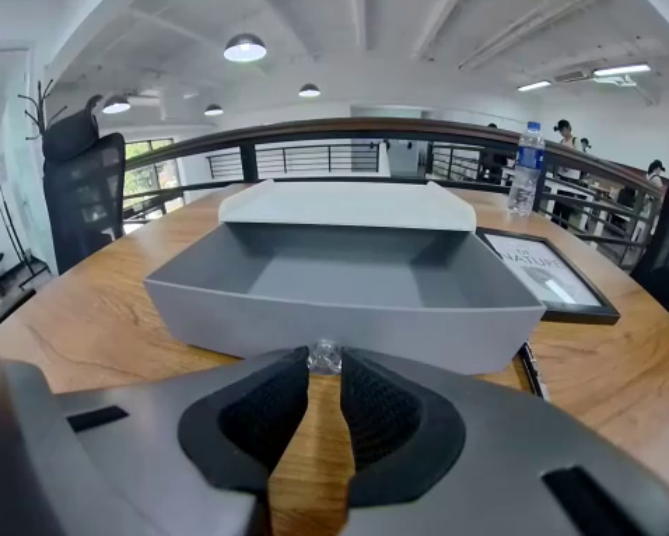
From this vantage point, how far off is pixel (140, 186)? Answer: About 429.6 centimetres
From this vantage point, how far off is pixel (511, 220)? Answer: About 38.4 centimetres
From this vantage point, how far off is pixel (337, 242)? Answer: About 22.9 centimetres
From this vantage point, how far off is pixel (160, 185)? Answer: About 477.3 centimetres
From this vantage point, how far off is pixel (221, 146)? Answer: About 77.6 centimetres
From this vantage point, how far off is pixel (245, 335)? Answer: About 12.6 centimetres
